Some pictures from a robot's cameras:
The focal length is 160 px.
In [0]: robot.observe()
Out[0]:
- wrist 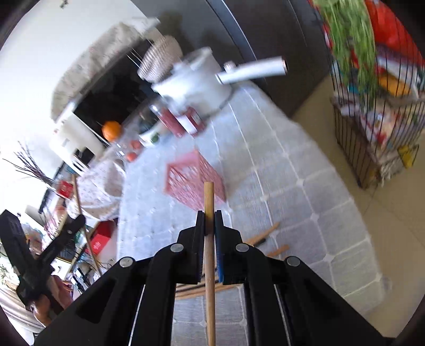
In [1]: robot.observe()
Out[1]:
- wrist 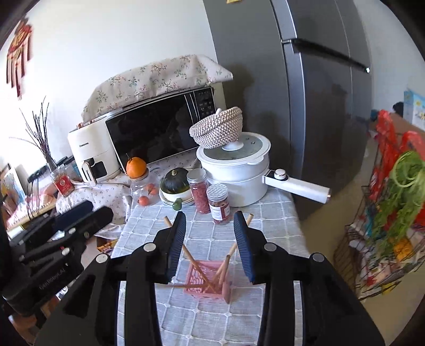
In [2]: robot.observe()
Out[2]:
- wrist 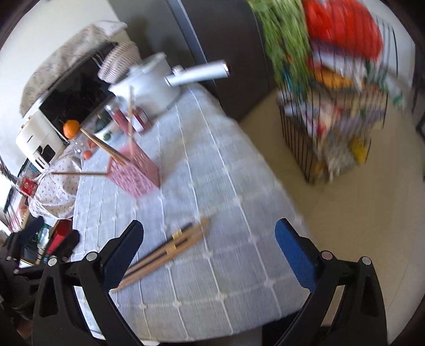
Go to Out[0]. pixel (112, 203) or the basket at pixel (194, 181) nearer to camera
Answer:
the basket at pixel (194, 181)
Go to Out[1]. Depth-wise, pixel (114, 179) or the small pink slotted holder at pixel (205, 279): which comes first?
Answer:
the small pink slotted holder at pixel (205, 279)
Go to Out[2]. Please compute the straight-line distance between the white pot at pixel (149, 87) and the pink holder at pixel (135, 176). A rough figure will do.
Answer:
32 cm
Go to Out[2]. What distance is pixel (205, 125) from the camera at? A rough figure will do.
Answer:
42 cm
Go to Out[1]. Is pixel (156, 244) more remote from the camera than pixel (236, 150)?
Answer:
no
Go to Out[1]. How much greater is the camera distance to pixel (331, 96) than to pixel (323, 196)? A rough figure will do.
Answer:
7 cm
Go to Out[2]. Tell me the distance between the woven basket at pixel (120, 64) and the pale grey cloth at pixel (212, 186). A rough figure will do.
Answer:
50 cm
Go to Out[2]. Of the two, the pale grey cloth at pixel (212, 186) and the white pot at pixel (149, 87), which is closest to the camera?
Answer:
the pale grey cloth
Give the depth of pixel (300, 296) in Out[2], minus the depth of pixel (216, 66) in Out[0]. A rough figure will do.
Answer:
-28 cm
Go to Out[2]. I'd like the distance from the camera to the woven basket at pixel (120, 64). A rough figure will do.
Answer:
39 cm
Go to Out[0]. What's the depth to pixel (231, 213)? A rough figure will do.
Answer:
31 cm
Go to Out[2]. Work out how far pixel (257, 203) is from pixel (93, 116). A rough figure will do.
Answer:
79 cm
